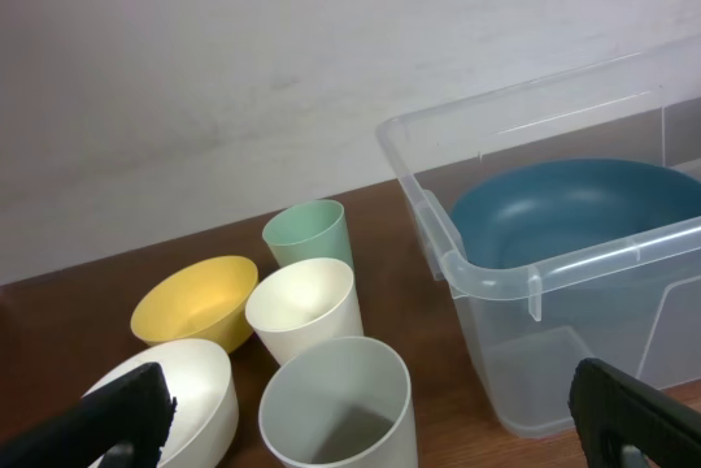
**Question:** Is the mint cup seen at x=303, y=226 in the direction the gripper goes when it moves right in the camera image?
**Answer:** No

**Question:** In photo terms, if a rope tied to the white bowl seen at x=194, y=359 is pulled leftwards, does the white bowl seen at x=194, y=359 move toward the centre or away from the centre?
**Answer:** Away from the centre

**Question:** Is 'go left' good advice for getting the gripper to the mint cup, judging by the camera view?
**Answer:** Yes

